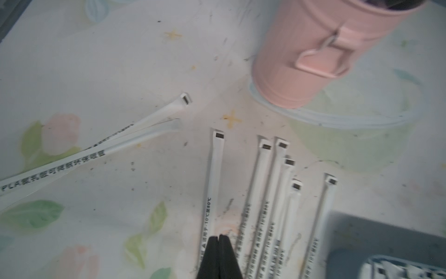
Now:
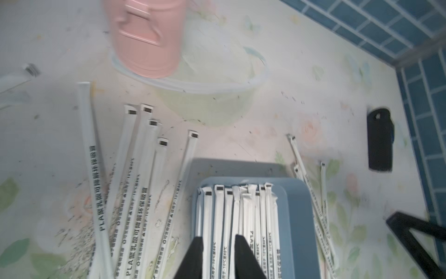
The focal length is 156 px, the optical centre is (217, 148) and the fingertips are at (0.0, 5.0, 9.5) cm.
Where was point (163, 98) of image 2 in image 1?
[297, 132]
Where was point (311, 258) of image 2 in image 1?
out of view
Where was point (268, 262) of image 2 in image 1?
out of view
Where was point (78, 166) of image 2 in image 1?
[214, 199]
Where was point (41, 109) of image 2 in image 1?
[190, 136]
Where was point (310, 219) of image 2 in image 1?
out of view
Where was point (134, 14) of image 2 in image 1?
[336, 47]
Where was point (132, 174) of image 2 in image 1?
[266, 220]
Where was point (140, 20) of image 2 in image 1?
[333, 51]
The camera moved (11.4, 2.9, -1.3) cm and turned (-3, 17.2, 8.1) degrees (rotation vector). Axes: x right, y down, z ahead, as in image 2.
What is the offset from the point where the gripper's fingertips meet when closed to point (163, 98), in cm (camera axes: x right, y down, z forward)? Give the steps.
Same point in image 1: (297, 132)
Lens distortion: small
With the camera's turn undone = (297, 132) rotated by (3, -17.2, -8.1) degrees = (242, 119)
Shift in x = 242 - 163 = 79 px
Pixels from centre = 242 - 217 = 25 px
Depth = (focal length * move right - pixels from centre * move ahead) / shift = (156 * 11.4 - 25 * (-1.3)) / 79 = (1778.4 - (-32.5)) / 79 = 1810.9 / 79 = 22.9 cm
Right of the camera ~ -8.0 cm
Down from the camera ~ -6.9 cm
From the fingertips = (right, down, depth) - fingertips = (-8.0, -6.9, 22.9) - (0.0, 5.0, 9.5) = (-8.0, -11.9, 13.4) cm
Between the fingers? no
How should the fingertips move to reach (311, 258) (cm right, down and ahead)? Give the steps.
Same point in image 1: out of view, so can't triangulate
Depth by eye ~ 22.6 cm
Right of the camera ~ 13.6 cm
Down from the camera ~ 14.8 cm
From the fingertips = (right, down, depth) - fingertips = (13.6, 14.8, 22.6) - (0.0, 5.0, 9.5) = (13.6, 9.8, 13.1) cm
Between the fingers? no
